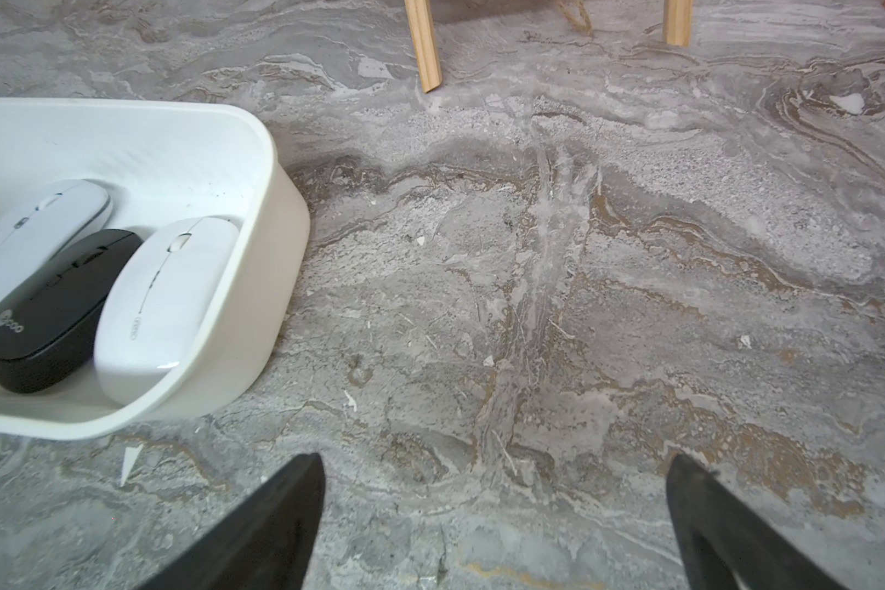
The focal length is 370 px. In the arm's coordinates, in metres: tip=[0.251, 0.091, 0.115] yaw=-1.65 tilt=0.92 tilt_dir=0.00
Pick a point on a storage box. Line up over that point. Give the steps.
Storage box: pixel (181, 162)
Going straight down, the gripper lands at: (517, 463)
Gap right in the picture ≈ -0.224 m
Gap up in the picture ≈ 0.172 m
Picture right, in the arm's axes = (cos(yaw), sin(yaw)) = (cos(-1.65), sin(-1.65)) = (-0.079, -0.997)
Picture up, in the arm's axes = (-sin(yaw), cos(yaw)) = (0.997, -0.079)
Move = gap right · picture right + gap up · picture up = -0.224 · (-0.079, -0.997) + 0.172 · (0.997, -0.079) = (0.189, 0.210) m
Goal = tip + move = (0.251, 0.091) + (0.189, 0.210) = (0.440, 0.301) m
Length of the move = √(0.189² + 0.210²) = 0.283 m
Lined up before moving (within 0.02 m)? 0.283 ≥ 0.02, so no
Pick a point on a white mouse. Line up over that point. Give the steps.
White mouse: pixel (155, 307)
Going straight down, the gripper lands at: (517, 463)
Gap right in the picture ≈ -0.195 m
Gap up in the picture ≈ 0.072 m
Picture right, in the arm's axes = (cos(yaw), sin(yaw)) = (cos(-1.65), sin(-1.65)) = (-0.079, -0.997)
Picture up, in the arm's axes = (-sin(yaw), cos(yaw)) = (0.997, -0.079)
Move = gap right · picture right + gap up · picture up = -0.195 · (-0.079, -0.997) + 0.072 · (0.997, -0.079) = (0.087, 0.189) m
Goal = tip + move = (0.251, 0.091) + (0.087, 0.189) = (0.338, 0.280) m
Length of the move = √(0.087² + 0.189²) = 0.208 m
Lined up before moving (within 0.02 m)? 0.208 ≥ 0.02, so no
